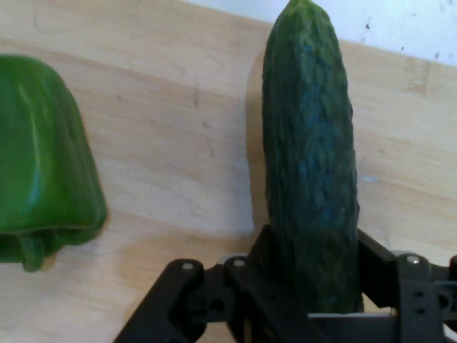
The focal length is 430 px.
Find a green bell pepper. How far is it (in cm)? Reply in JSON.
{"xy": [43, 165], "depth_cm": 16.5}
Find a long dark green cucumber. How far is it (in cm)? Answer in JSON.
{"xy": [311, 165], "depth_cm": 15.2}
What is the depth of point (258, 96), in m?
0.234
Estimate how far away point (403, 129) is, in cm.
23.1
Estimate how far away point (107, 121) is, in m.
0.234
